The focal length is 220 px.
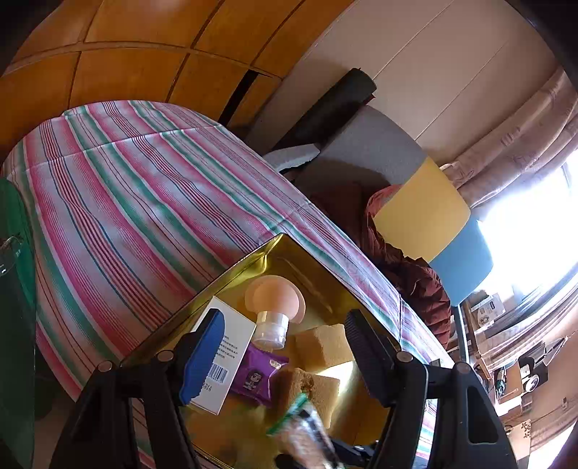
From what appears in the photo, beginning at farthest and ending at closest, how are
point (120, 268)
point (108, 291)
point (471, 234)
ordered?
point (471, 234) > point (120, 268) > point (108, 291)

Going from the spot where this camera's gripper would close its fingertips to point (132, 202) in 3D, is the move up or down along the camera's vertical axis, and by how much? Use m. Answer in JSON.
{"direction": "up", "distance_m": 0.103}

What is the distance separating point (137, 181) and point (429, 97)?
1.339m

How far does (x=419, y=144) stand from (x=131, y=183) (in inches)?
50.45

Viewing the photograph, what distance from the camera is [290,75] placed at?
1012 mm

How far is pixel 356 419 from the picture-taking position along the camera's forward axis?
0.771 feet

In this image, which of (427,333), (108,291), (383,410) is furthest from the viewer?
(427,333)

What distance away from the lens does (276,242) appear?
1.057 feet

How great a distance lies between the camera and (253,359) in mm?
190

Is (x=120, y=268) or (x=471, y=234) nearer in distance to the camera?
(x=120, y=268)

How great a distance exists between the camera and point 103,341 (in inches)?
5.71

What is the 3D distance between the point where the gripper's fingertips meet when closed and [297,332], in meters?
0.170

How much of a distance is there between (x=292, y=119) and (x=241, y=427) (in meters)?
1.370

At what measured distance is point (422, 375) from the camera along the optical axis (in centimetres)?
5.9

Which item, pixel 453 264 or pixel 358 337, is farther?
pixel 453 264

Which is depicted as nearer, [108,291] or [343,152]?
[108,291]

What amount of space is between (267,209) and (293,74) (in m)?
1.137

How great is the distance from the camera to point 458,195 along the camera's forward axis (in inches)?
32.58

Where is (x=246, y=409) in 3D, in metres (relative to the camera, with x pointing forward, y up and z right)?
(0.185, -0.163, -0.039)

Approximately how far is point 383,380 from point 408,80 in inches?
53.55

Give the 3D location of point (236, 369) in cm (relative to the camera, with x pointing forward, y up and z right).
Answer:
(16.0, -9.6, -3.9)

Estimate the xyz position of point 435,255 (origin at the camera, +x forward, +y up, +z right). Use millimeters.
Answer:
(914, -17, 748)

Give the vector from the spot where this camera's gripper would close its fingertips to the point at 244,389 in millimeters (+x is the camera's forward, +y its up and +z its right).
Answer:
(46, -94, -37)

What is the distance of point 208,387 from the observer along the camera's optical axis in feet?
0.453

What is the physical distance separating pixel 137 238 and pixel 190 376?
0.223 metres

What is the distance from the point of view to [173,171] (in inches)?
13.05

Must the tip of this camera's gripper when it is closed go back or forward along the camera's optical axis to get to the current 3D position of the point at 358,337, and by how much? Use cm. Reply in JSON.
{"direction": "back", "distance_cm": 3.6}
